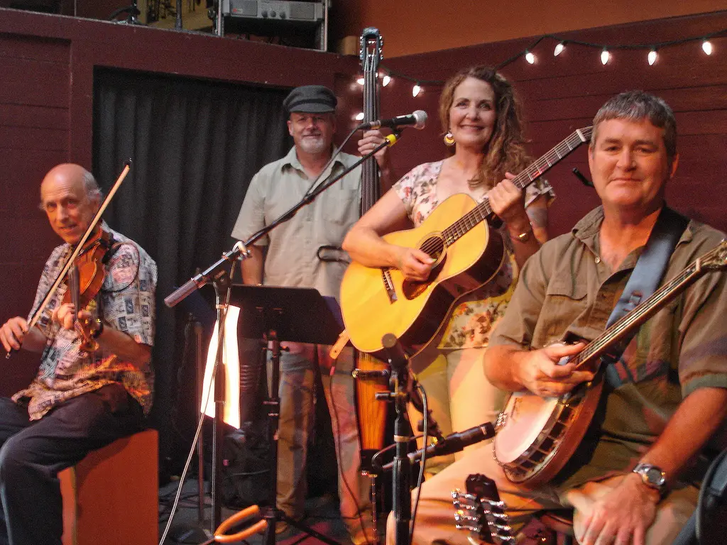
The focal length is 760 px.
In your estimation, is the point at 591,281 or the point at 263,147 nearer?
the point at 591,281

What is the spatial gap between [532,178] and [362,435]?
1.47 m

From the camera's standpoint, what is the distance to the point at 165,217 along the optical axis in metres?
4.67

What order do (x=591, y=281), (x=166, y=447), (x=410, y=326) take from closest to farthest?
(x=591, y=281) → (x=410, y=326) → (x=166, y=447)

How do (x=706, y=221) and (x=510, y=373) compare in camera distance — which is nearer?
(x=510, y=373)

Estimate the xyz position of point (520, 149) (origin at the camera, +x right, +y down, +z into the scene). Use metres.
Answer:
(0.61, -0.48, 2.96)

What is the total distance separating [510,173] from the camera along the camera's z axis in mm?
2832

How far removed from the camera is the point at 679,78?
3.64 metres

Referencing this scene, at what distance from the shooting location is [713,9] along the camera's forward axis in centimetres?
359

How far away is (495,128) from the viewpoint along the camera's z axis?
9.96 ft

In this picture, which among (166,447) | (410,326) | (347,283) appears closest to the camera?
(410,326)

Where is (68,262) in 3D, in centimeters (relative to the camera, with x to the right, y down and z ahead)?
(-124, -4, 319)

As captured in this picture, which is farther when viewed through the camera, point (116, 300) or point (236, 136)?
point (236, 136)

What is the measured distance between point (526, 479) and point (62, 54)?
12.0 ft

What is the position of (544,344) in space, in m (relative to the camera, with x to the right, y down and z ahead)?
(0.51, 0.20, 2.14)

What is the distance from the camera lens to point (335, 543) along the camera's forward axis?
3.25m

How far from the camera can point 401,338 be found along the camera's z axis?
2863 mm

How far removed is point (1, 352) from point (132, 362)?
1.34 meters

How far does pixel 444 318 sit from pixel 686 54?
1901 millimetres

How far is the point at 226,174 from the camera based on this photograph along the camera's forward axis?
4.87m

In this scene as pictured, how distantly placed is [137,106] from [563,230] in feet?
8.57

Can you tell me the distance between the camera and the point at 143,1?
5.41m

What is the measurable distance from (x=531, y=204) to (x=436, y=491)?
4.05 feet
